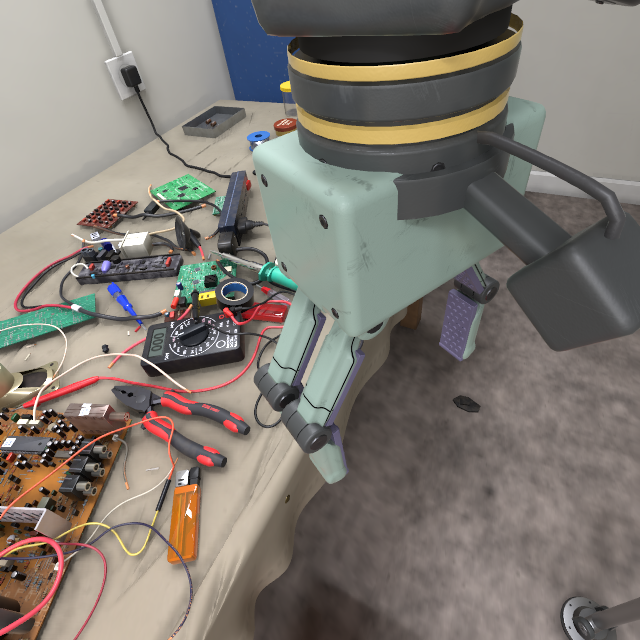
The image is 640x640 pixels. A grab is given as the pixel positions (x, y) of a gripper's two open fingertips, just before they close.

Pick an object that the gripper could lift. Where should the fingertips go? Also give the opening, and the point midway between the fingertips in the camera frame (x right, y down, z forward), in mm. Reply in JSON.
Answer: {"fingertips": [[172, 245], [206, 236]], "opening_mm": 56, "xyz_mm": [-215, -131, 659]}

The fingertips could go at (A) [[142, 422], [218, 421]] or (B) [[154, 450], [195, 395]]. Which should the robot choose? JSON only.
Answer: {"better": "B", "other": "finger_hits_object"}

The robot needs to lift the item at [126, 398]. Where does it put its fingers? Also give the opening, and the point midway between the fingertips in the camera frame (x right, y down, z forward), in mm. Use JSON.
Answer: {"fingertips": [[146, 454], [209, 393]], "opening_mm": 89, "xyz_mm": [-154, 112, 439]}

